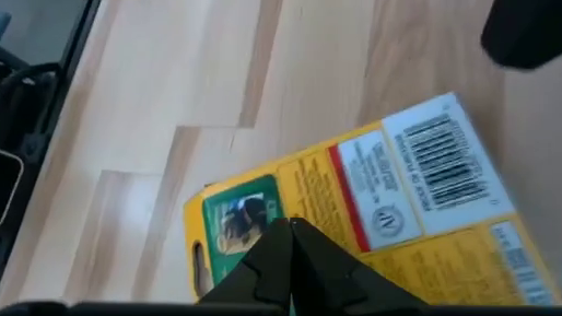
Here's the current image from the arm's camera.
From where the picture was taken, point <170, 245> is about 15.1 cm away.
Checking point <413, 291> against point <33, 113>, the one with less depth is point <413, 291>.
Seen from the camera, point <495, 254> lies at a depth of 9.7 cm.
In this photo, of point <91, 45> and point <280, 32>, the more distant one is point <91, 45>.
